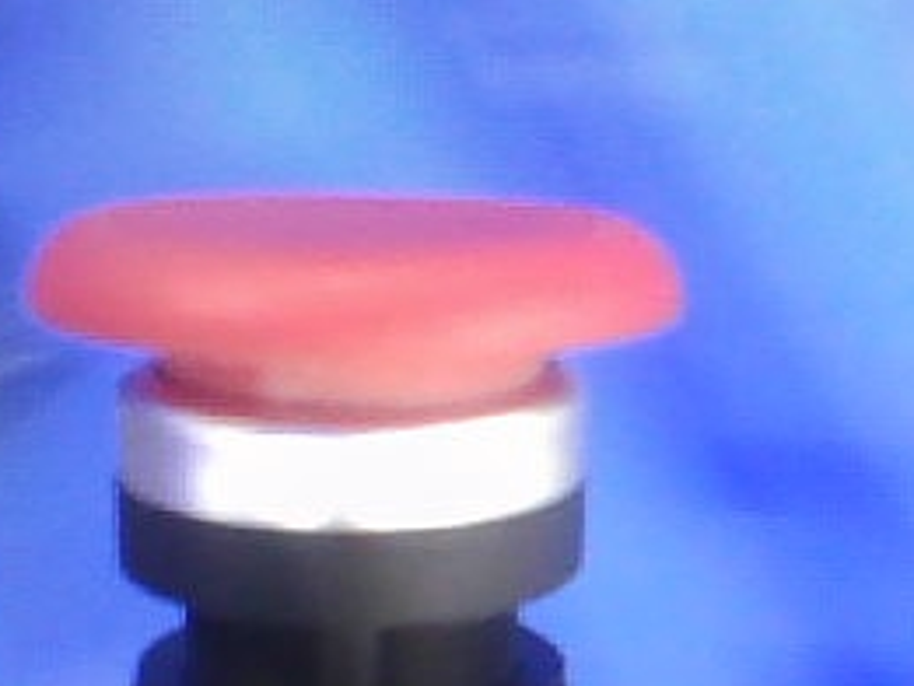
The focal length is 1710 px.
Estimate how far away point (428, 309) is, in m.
0.10
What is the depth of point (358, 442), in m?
0.10
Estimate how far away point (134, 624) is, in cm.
32.7
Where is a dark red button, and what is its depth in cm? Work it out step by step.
Location: (351, 309)
Edges: (36, 309), (677, 309)
Apparent size = 677 − 36 = 641 px
Actual size ≈ 3.8 cm
Depth = focal length × actual size ÷ apparent size = 1710 × 3.8 ÷ 641 = 10.1 cm
